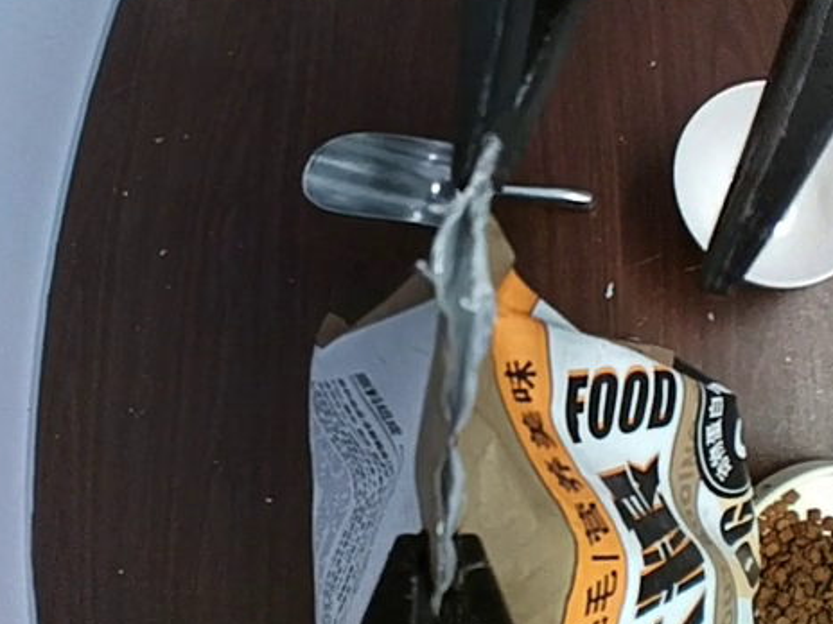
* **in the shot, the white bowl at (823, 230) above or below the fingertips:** above
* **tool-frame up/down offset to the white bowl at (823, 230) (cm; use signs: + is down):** 2.5
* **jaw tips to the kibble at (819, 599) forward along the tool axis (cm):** 7.8
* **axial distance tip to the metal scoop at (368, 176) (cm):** 28.5
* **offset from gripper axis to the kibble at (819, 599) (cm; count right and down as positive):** (20.3, 17.8)
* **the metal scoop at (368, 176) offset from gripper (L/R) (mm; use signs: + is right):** -41
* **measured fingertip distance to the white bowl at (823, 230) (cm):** 30.8
